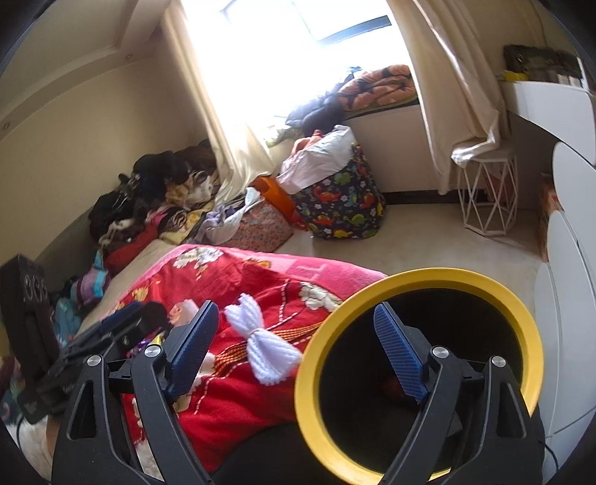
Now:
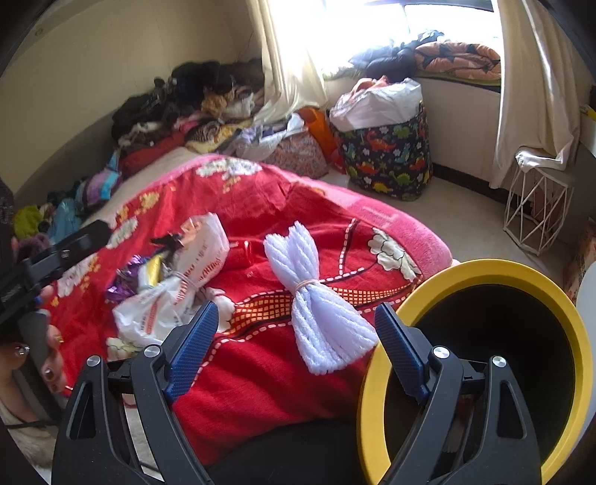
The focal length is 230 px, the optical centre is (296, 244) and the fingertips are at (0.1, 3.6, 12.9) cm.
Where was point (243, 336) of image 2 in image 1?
[223, 375]
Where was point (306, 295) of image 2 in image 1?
[254, 338]
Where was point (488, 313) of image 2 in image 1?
[413, 315]
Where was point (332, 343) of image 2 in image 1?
[274, 364]
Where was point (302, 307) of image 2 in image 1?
[252, 346]
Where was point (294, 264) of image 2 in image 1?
[245, 321]
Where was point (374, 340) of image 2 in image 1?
[298, 356]
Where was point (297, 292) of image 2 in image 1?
[248, 338]
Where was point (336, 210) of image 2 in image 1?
[275, 276]
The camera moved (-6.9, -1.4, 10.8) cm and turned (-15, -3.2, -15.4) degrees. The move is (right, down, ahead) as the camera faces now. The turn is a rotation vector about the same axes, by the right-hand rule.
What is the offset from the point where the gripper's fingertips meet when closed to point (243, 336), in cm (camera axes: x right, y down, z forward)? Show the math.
Same point in image 1: (223, 375)
Lens distortion: too large to triangulate
Estimated depth ≈ 20.6 cm
Right of the camera ≈ -5.2 cm
Down from the camera ≈ 8.9 cm
Offset = (right, down, depth) − fingertips = (-5.2, 8.9, 20.6) − (0.1, 3.6, 12.9) = (-5.3, 5.3, 7.7) cm
Is that point where the fingertips would close? no
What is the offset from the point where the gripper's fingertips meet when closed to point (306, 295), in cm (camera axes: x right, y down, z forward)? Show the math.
Same point in image 1: (254, 338)
Lens distortion: too large to triangulate
Estimated depth ≈ 19.6 cm
Right of the camera = (x − centre x) × depth / focal length = (306 − 296) × 19.6 / 230 = 0.9 cm
Down from the camera = (y − centre y) × depth / focal length = (295 − 244) × 19.6 / 230 = 4.3 cm
Offset = (right, down, depth) − fingertips = (0.9, 4.3, 19.6) − (0.1, 3.6, 12.9) = (0.8, 0.7, 6.7) cm
Is that point where the fingertips would close? no
